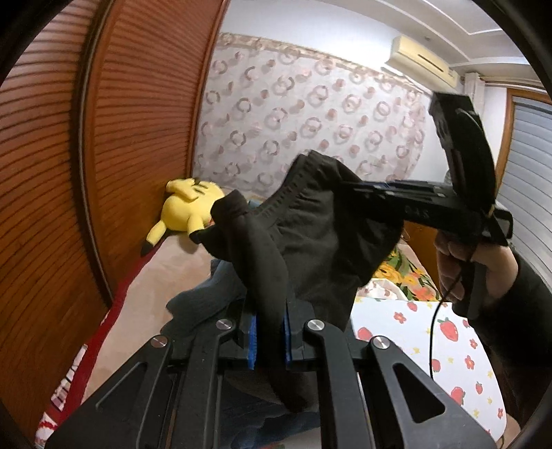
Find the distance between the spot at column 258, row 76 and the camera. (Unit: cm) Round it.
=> 175 cm
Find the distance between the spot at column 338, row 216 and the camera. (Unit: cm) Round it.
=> 19 cm
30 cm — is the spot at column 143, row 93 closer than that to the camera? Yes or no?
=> No
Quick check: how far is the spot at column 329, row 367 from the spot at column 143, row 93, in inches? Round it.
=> 38 in
